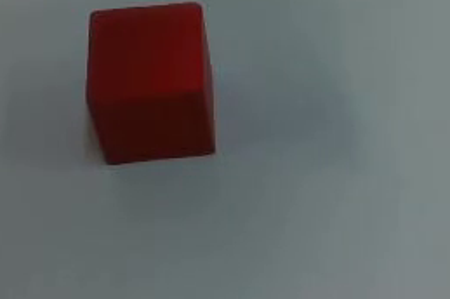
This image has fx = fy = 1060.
true width of the cube seen at x=148, y=94 (inches) ... 2.0
sensor-to-cube seen at x=148, y=94 distance (inches) ... 17.0
